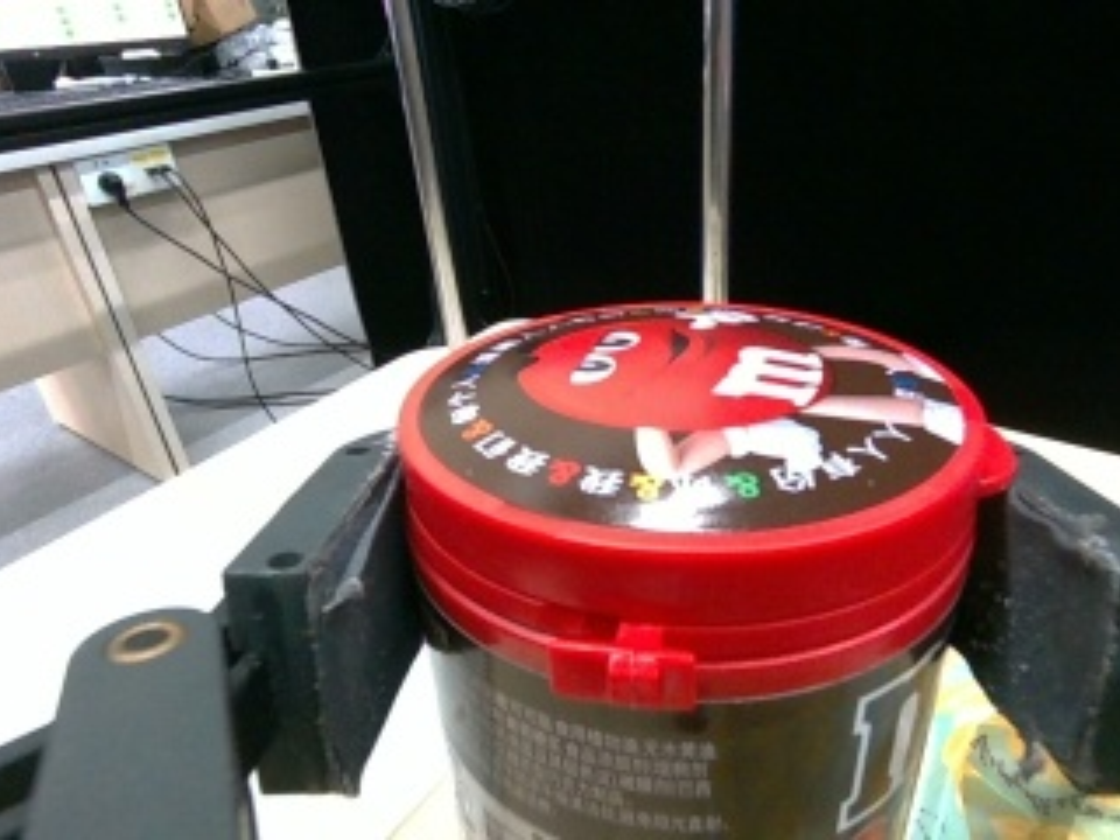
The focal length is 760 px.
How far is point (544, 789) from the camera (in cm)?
7.7
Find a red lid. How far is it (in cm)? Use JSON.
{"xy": [701, 474], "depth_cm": 7.2}
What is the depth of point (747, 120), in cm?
104.5
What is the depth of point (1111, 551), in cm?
6.9
